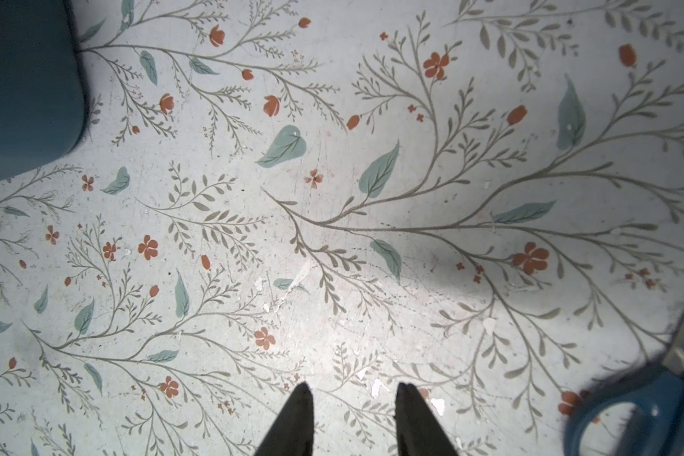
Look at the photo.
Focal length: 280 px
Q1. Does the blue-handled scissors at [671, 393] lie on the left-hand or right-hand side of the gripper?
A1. Right

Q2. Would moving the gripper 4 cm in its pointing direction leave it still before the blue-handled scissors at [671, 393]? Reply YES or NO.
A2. NO

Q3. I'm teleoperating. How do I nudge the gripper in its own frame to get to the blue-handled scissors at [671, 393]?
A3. 14.3 cm right / 2.7 cm down / 2.3 cm forward

